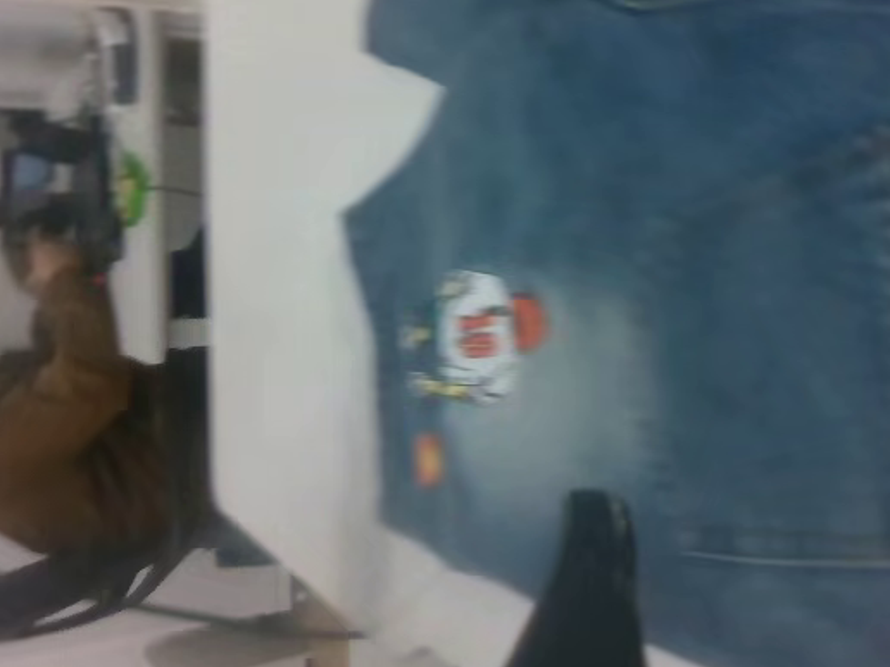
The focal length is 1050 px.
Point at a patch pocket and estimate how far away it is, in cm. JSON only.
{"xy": [783, 311], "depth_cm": 31.9}
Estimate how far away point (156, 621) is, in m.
3.466
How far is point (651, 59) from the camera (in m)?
0.351
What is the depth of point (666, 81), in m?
0.348
